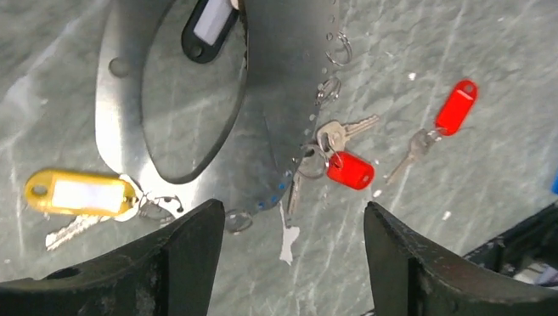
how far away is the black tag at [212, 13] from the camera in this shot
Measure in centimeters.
About 19 cm.
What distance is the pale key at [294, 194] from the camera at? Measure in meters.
About 0.25 m.
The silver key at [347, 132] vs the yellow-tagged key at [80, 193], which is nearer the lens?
The yellow-tagged key.
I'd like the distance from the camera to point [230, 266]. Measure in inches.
About 10 in.
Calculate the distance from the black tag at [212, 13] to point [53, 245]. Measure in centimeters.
About 14 cm.
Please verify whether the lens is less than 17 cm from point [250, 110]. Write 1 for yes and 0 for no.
0
